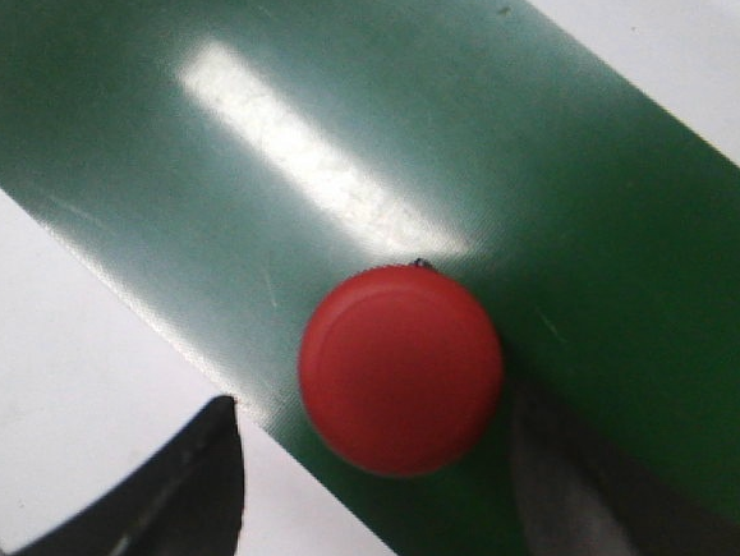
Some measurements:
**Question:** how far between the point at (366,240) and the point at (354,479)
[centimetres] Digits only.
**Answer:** 7.3

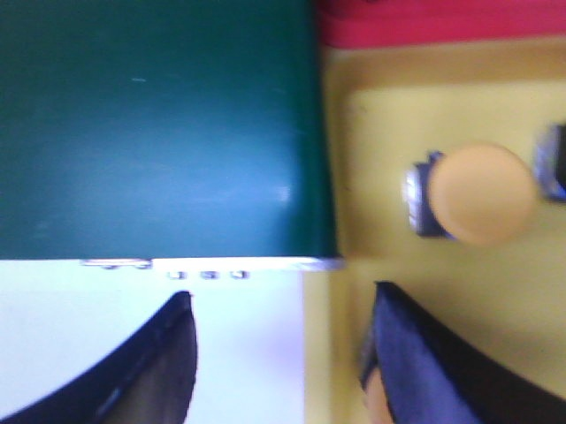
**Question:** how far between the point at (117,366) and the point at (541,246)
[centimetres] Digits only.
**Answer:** 22.8

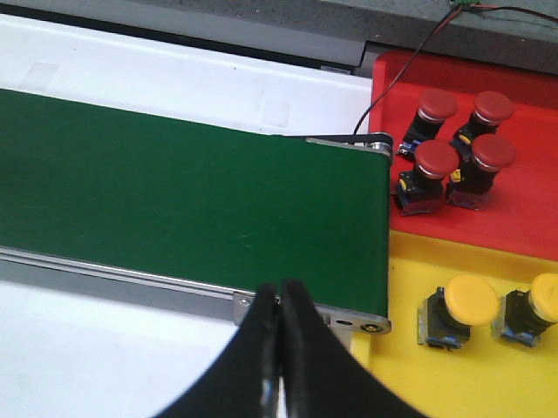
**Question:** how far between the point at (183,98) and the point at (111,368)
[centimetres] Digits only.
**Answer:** 29.7

